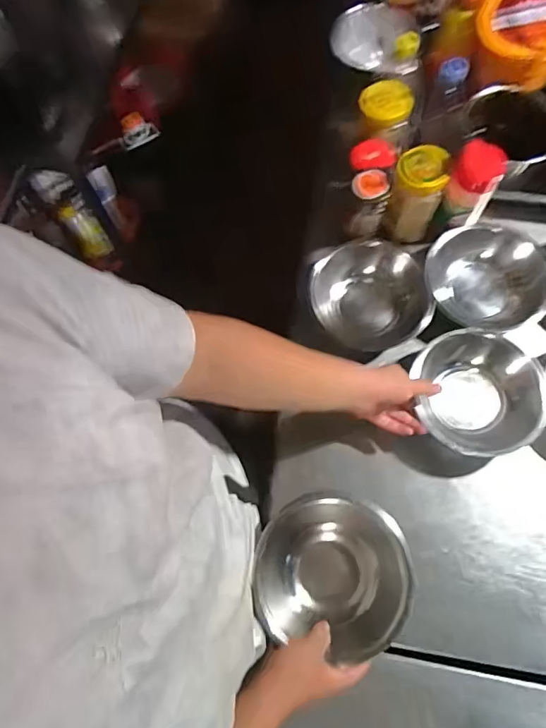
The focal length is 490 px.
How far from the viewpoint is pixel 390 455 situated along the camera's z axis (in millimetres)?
743

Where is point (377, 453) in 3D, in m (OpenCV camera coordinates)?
(0.159, 0.135, 0.745)

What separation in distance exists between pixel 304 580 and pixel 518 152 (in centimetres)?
76.6

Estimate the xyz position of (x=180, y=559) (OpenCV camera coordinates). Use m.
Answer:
(-0.066, 0.139, 0.351)

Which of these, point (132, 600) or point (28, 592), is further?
point (132, 600)

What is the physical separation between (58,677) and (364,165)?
76.4 centimetres

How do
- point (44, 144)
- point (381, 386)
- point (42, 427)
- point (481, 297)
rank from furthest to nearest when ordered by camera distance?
1. point (44, 144)
2. point (481, 297)
3. point (381, 386)
4. point (42, 427)

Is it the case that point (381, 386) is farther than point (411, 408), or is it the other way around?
point (411, 408)

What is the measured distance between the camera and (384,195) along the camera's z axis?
2.477 ft

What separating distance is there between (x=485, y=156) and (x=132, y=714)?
0.779 meters

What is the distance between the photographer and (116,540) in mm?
264

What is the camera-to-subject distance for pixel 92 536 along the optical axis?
0.250 meters

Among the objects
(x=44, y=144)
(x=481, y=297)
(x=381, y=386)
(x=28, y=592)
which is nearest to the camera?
(x=28, y=592)

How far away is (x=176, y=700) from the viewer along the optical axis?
308mm

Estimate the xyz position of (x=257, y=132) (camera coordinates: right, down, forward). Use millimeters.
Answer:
(-41, -624, 1326)

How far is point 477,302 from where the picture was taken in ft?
2.702

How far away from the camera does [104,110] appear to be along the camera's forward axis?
1442 mm

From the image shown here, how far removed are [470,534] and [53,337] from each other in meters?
0.642

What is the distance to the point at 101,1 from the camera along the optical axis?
1.265 m

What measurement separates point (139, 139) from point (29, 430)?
146.5 cm

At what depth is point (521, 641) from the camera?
0.650 meters

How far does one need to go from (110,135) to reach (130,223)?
0.882 ft

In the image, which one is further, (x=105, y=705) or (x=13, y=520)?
(x=105, y=705)
